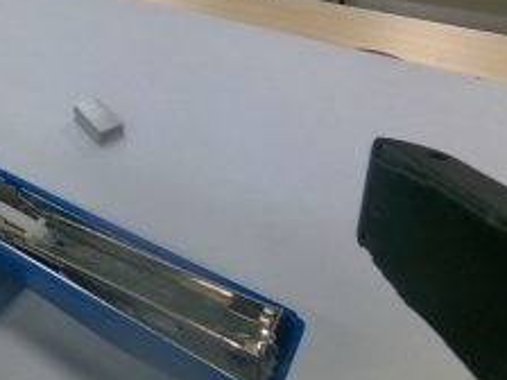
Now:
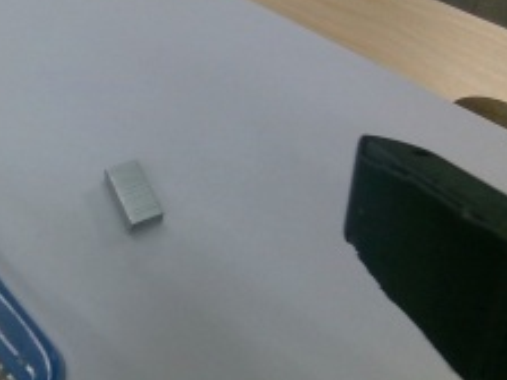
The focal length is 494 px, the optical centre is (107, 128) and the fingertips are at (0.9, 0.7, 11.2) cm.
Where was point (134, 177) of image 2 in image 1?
[98, 108]
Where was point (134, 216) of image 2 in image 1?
[100, 127]
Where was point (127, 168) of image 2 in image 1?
[92, 103]
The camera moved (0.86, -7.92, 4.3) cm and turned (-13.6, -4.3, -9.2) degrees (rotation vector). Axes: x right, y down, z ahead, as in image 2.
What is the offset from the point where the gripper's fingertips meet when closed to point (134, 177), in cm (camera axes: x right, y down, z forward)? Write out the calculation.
Match in image 1: (98, 108)
Lens distortion: small
Without the rotation = (98, 108) rotated by (13.6, 4.3, 9.2) degrees = (149, -11)
Parallax in y = -11 - 177 = -188 px
Pixels from centre = -11 - 128 = -139 px
Depth = (focal length · move down - pixels from centre · move ahead) / parallax = (494 · (-7.92) - (-139) · 4.3) / (-188) = (-3912.48 - (-597.7)) / (-188) = -3314.78 / (-188) = 17.6 cm
Right of the camera = (x - centre x) · depth / focal length = (134 - 107) · 17.6 / 494 = 1.0 cm
Down from the camera = (y - centre y) · depth / focal length = (177 - 128) · 17.6 / 494 = 1.7 cm
From the fingertips = (right, down, depth) - fingertips = (1.0, 1.7, 17.6) - (0.9, 0.7, 11.2) = (0.1, 1.0, 6.4) cm
Would closing now pinch that exact spot? no
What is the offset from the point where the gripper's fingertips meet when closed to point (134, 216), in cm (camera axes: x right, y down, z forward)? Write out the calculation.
Match in image 1: (100, 127)
Lens distortion: small
Without the rotation = (100, 127) rotated by (13.6, 4.3, 9.2) degrees = (147, 10)
Parallax in y = 10 - 216 = -206 px
Pixels from centre = 10 - 128 = -118 px
Depth = (focal length · move down - pixels from centre · move ahead) / parallax = (494 · (-7.92) - (-118) · 4.3) / (-206) = (-3912.48 - (-507.4)) / (-206) = -3405.08 / (-206) = 16.5 cm
Right of the camera = (x - centre x) · depth / focal length = (134 - 107) · 16.5 / 494 = 0.9 cm
Down from the camera = (y - centre y) · depth / focal length = (216 - 128) · 16.5 / 494 = 2.9 cm
From the fingertips = (right, down, depth) - fingertips = (0.9, 2.9, 16.5) - (0.9, 0.7, 11.2) = (0.0, 2.2, 5.3) cm
Would closing now pinch that exact spot? no
